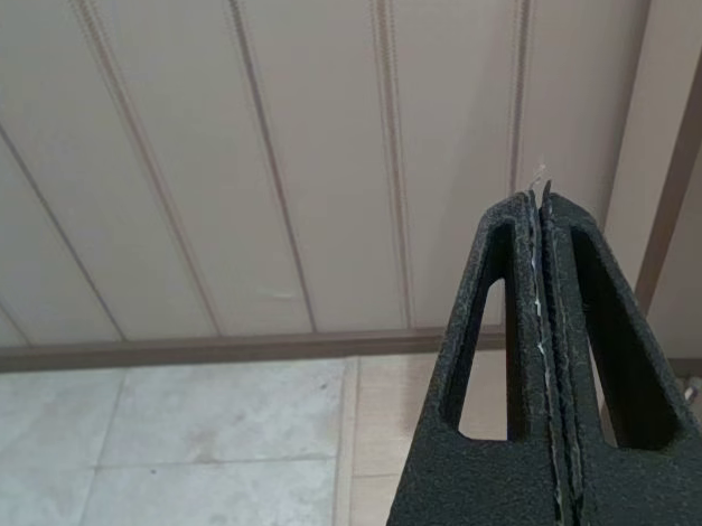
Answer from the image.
### For the spot at pixel 377,65 and the spot at pixel 374,393, which is farther from the camera?
spot at pixel 374,393

### For the spot at pixel 434,107 and the spot at pixel 675,65, which is farther from the camera?
spot at pixel 434,107

### Depth estimate for the spot at pixel 71,471, please. Measure in mm. Number only.
867

### From where this photo was taken, how far away is the spot at pixel 225,477? Measure in mm. Number only.
833

